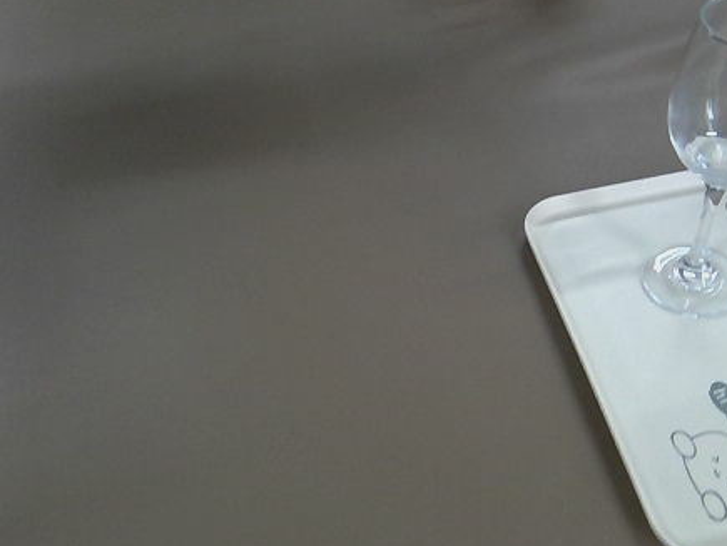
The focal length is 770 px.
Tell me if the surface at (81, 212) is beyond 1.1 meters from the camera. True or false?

false

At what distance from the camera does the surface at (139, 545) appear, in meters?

0.45 meters

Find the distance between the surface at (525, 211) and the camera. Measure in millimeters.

617 millimeters

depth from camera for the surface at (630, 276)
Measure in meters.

0.55 meters

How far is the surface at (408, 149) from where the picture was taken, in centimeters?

69 centimeters

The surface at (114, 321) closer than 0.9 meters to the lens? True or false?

true

